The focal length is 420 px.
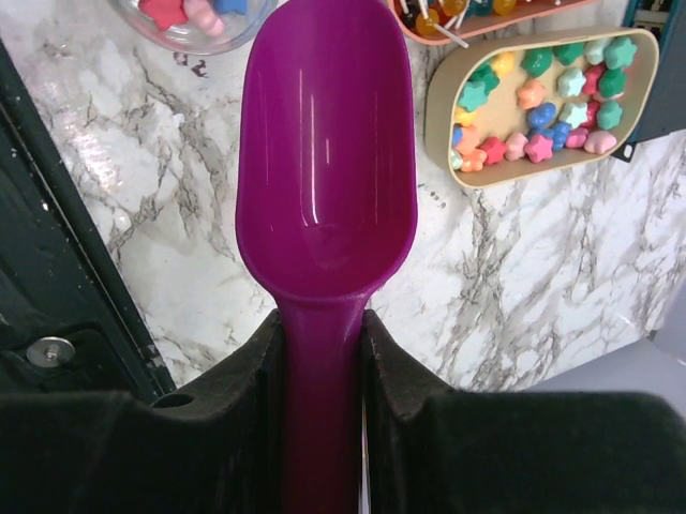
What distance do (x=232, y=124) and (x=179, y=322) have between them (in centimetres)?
17.1

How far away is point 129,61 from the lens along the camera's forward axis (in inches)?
9.41

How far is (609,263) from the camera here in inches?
21.39

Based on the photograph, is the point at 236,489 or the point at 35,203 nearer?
the point at 236,489

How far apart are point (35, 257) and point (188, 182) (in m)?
0.113

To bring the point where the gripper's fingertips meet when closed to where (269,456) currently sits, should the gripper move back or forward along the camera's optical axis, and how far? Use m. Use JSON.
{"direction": "back", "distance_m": 0.060}

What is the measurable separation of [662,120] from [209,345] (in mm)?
448

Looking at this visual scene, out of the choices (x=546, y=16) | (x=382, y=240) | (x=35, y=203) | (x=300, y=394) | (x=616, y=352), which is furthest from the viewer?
(x=616, y=352)

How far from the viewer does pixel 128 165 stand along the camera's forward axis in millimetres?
269

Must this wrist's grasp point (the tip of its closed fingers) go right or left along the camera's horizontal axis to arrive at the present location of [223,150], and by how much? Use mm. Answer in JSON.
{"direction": "left", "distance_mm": 78}

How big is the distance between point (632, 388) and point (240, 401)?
792 mm

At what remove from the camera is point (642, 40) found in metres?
0.316

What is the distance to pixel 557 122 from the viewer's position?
1.198 ft

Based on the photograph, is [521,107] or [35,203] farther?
[521,107]

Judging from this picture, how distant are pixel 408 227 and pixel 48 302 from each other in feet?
0.957

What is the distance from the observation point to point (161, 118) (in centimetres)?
26.1

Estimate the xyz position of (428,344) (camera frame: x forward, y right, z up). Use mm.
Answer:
(493, 96, -99)

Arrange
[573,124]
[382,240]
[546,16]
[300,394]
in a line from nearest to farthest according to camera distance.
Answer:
[300,394]
[382,240]
[546,16]
[573,124]

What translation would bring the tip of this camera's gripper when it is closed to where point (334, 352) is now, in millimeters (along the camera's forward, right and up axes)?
(-34, 3, -6)

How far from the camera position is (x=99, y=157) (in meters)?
0.260

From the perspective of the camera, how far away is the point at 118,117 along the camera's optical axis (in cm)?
25.2

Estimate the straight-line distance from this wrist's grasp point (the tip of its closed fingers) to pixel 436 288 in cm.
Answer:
31.3

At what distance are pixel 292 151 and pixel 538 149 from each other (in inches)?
10.82

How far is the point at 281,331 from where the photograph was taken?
11.6 centimetres

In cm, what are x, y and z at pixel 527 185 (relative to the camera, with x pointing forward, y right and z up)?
(41.1, 17.8, 7.3)

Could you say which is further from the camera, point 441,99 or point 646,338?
point 646,338

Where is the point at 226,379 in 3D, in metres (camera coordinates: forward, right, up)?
(0.082, -0.023, -0.023)
